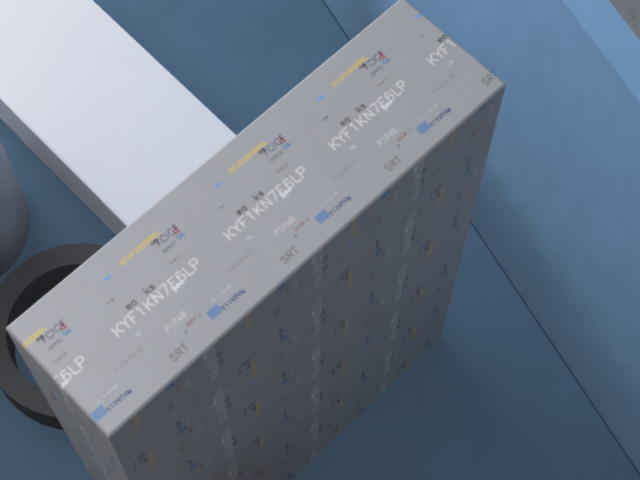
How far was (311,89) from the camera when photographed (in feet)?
1.66

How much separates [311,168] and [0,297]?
30.7 centimetres

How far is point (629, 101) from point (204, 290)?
27.1cm

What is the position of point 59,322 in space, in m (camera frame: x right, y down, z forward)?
(-0.090, 0.029, 0.465)

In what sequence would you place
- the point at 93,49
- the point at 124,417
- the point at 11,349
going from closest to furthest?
the point at 124,417 → the point at 11,349 → the point at 93,49

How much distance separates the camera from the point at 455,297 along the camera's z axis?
0.77 metres

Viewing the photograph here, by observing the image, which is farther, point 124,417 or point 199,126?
point 199,126

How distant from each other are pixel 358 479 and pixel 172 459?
0.714 feet

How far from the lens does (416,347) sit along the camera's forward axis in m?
0.72

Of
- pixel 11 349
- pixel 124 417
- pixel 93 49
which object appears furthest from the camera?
pixel 93 49

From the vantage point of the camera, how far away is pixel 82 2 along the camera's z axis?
2.627ft

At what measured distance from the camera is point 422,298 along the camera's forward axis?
25.70 inches

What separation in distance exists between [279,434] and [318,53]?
292 millimetres

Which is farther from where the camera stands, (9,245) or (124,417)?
(9,245)

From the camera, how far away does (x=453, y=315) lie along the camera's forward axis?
762mm

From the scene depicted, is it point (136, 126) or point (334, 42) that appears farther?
point (334, 42)

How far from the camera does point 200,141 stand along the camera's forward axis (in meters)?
0.76

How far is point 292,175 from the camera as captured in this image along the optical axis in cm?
48.9

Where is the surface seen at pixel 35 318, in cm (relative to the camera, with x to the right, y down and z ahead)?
(-9.8, 2.7, 46.6)

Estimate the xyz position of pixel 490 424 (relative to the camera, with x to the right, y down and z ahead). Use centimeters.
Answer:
(9.3, 10.1, 73.5)

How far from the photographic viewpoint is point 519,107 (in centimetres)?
77.0

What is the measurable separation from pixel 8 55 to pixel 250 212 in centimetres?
35.4

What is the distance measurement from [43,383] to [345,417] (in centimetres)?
24.7
